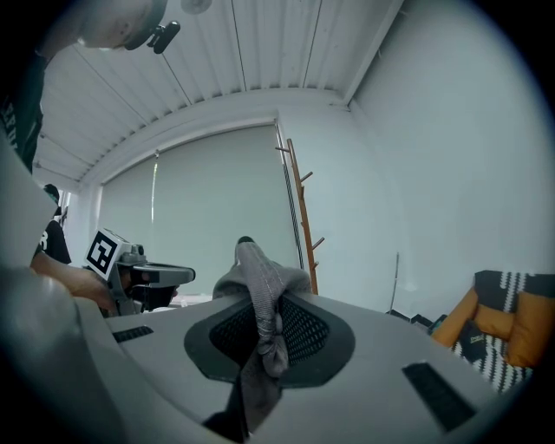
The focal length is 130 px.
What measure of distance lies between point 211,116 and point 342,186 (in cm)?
165.4

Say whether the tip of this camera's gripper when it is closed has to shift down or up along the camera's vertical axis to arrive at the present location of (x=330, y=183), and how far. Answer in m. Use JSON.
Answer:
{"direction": "up", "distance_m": 0.401}

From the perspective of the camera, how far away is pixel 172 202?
1.31 metres

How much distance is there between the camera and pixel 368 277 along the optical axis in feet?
3.33

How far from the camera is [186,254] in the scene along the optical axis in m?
1.27

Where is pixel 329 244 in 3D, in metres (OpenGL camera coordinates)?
(0.436, -0.180, -1.045)

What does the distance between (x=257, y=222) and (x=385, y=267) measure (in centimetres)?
133.3

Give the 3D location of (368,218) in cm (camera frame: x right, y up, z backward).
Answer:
(83.5, 4.2, -105.9)

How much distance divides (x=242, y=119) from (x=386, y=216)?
187.5 centimetres

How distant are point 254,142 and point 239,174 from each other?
42.3cm

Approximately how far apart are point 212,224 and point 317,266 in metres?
1.10

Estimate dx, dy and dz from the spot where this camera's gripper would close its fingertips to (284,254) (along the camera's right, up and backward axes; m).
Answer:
(0.077, -0.261, -1.159)

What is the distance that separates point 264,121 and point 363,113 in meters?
1.13

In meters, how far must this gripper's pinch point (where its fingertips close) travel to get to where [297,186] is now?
0.65

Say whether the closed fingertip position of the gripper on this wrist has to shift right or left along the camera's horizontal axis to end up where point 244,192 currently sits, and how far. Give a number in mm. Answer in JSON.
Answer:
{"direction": "left", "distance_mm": 338}

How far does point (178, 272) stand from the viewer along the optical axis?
7.43 inches

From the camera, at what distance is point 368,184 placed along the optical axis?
108.6cm

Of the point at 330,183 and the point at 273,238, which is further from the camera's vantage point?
the point at 273,238

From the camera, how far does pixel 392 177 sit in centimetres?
97.7

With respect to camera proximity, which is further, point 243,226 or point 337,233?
point 243,226

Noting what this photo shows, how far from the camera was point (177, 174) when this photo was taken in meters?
1.33

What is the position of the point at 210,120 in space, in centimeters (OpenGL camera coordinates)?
(-79.6, 120.1, -121.6)

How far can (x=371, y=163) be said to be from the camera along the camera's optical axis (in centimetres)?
110.4

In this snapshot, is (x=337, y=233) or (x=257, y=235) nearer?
(x=337, y=233)

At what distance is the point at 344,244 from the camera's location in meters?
1.04
